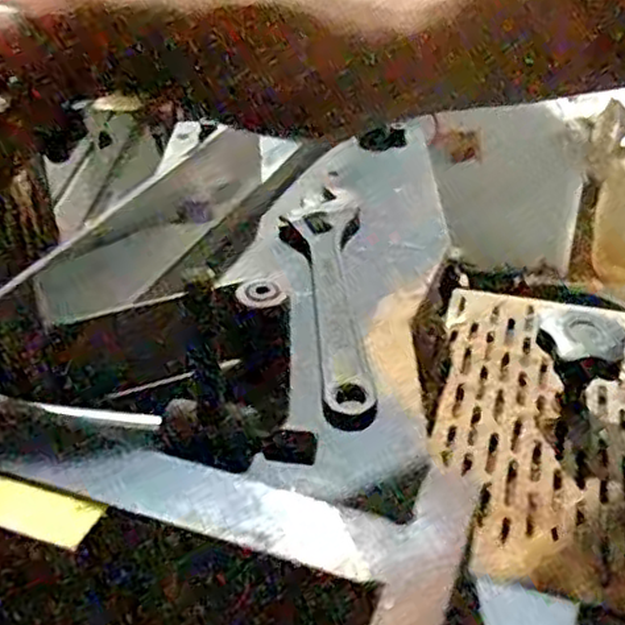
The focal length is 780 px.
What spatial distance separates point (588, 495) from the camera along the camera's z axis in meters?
0.39

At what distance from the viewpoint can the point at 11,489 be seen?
19.1 centimetres

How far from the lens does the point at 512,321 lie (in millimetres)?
497

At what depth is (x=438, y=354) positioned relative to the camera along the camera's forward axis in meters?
0.48

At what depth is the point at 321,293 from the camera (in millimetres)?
416

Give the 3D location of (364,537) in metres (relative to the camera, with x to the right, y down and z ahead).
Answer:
(0.012, 0.048, 0.174)

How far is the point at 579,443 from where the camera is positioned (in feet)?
1.35

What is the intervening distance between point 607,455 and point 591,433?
0.02 m

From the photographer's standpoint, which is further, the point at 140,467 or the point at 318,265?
the point at 318,265

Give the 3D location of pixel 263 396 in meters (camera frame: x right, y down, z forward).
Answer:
(-0.020, 0.035, 0.346)

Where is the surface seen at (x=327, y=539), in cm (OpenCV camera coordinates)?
(0.4, 4.8, 17.4)

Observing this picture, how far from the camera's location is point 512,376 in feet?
1.49

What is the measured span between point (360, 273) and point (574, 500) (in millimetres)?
161

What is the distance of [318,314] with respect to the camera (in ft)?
1.31

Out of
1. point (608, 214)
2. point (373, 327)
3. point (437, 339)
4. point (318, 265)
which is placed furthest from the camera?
point (608, 214)

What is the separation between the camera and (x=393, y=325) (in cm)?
39.3

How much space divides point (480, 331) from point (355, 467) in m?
0.20

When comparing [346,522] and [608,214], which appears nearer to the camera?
[346,522]

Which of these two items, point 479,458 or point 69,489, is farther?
point 479,458

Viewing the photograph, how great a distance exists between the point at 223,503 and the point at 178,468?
0.65 inches

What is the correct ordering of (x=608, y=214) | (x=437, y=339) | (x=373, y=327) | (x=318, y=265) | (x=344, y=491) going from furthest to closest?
(x=608, y=214) > (x=437, y=339) > (x=318, y=265) > (x=373, y=327) > (x=344, y=491)

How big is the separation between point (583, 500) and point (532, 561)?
0.150ft

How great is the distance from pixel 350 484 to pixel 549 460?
0.14m
